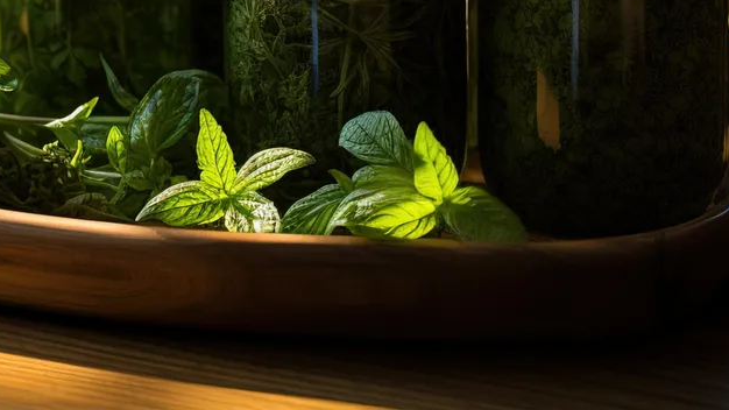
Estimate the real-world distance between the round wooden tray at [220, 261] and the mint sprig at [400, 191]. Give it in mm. 67 mm.
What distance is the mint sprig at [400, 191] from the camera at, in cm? 83.0 cm.
